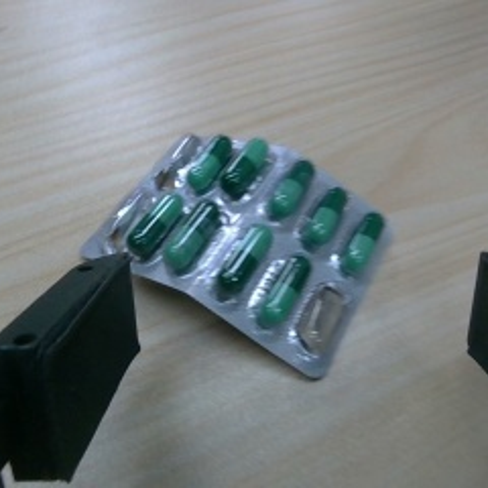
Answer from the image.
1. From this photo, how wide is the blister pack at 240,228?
roughly 76 mm
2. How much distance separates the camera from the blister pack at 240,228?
roughly 120 mm
